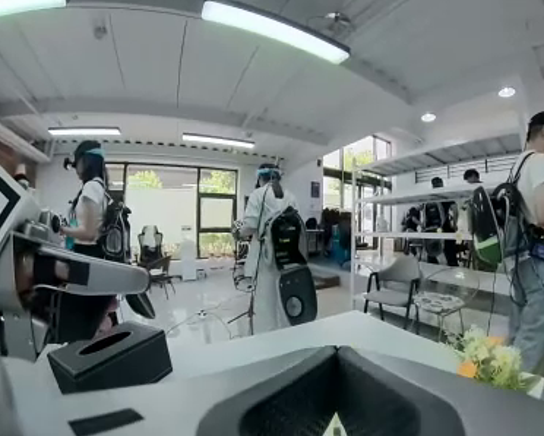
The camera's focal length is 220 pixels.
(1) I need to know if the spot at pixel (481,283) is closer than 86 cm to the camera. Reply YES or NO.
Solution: NO
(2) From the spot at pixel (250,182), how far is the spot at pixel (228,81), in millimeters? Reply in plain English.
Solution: The segment joining the spot at pixel (250,182) and the spot at pixel (228,81) has a length of 3026 mm.
